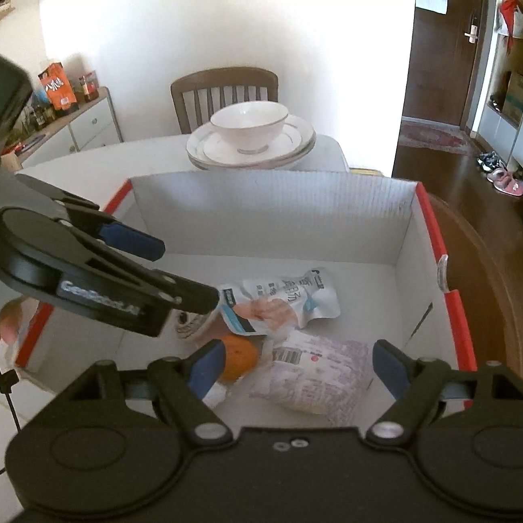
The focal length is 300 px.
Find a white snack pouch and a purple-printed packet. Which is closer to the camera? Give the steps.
White snack pouch: at (283, 300), depth ≈ 27.1 cm
Purple-printed packet: at (319, 374), depth ≈ 19.1 cm
Compare the depths: 19.1 < 27.1
Closer: purple-printed packet
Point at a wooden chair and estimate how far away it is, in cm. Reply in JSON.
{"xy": [224, 96], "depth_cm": 102.2}
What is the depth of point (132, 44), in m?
0.816
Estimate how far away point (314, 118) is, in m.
1.119
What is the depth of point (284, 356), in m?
0.202
